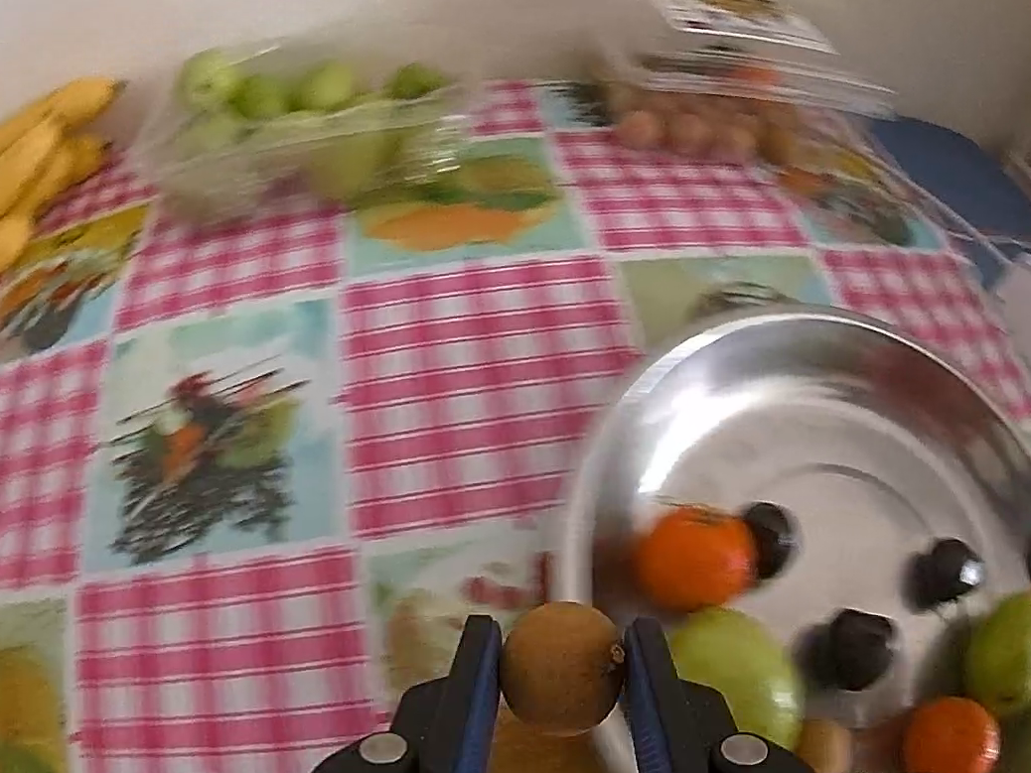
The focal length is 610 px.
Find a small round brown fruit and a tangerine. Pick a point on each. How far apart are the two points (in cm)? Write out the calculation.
Small round brown fruit: at (563, 653), depth ≈ 10.7 cm
Tangerine: at (695, 555), depth ≈ 18.4 cm
Offset in the image plane ≈ 4.3 cm
Depth offset = 18.4 - 10.7 = 7.7 cm
Distance = √(offset in the image plane² + depth offset²) = √(4.3² + 7.7²) = 8.8 cm
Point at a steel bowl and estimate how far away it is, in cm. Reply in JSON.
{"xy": [817, 412], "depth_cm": 24.7}
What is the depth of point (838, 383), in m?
0.248
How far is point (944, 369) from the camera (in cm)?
23.2
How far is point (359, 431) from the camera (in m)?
0.227
